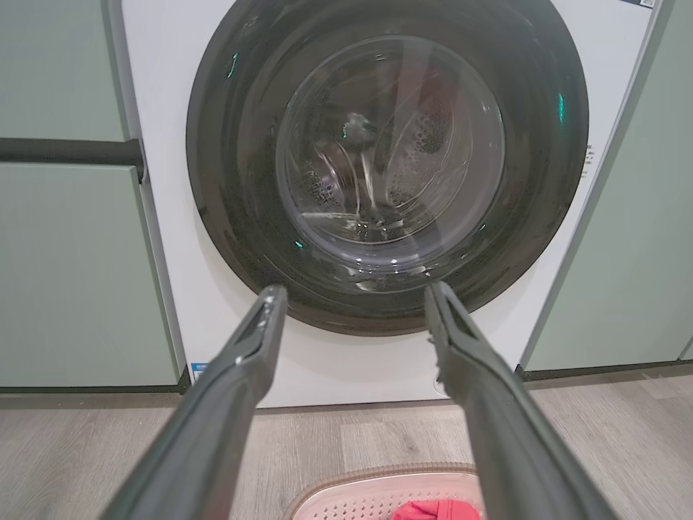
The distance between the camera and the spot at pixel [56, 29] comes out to 34.6 centimetres.
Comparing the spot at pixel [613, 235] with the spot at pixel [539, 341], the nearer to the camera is the spot at pixel [613, 235].
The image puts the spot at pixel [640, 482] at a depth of 59.4 centimetres.
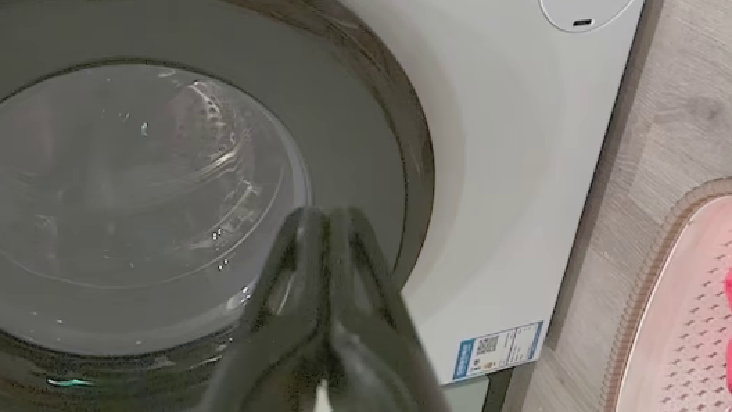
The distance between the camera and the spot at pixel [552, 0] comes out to 56.4 centimetres.
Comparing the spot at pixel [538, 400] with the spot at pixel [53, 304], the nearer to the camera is the spot at pixel [53, 304].
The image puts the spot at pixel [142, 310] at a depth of 63.5 centimetres.
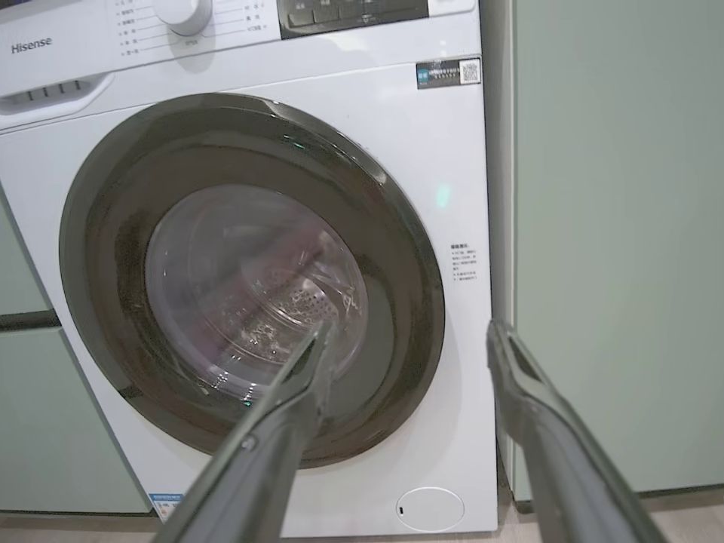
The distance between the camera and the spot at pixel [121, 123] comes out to 43.6 centimetres.
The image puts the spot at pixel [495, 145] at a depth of 42.7 centimetres.
